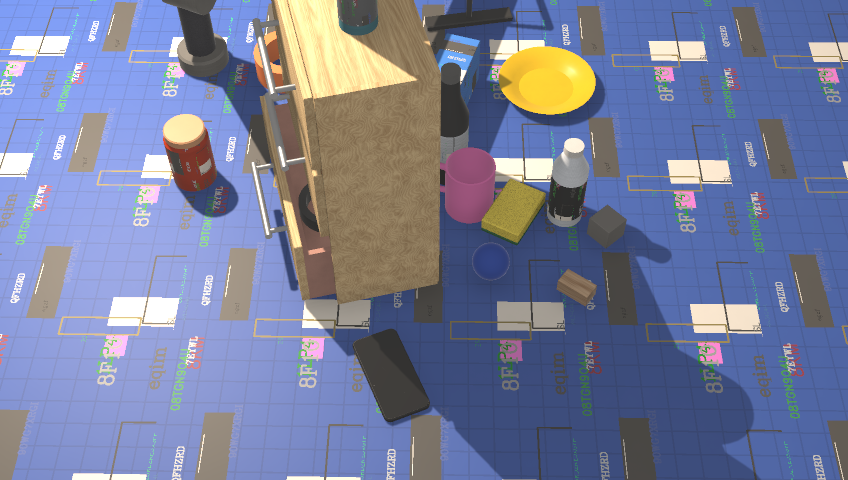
Looking through the camera, the jar at pixel (189, 152) is about 173 cm away.
From the camera's viewpoint, the farther of the spot at (429, 4) and the phone at pixel (391, 375) is the spot at (429, 4).
The real-world distance between the jar at pixel (189, 152) and the mug at pixel (468, 196) is approximately 44 cm.
Along the camera's viewing axis, the mug at pixel (468, 196) is 171 cm out.
The depth offset of the spot at (276, 65) relative to the spot at (358, 162) is 49 cm.
The camera is separated from the ball at pixel (490, 261) by 165 cm.
Seen from the camera, of the spot at (84, 242) and the spot at (385, 85) the further one is the spot at (84, 242).
Measured in 3D, the distance from the ball at pixel (490, 261) to the spot at (276, 65) is 56 cm.
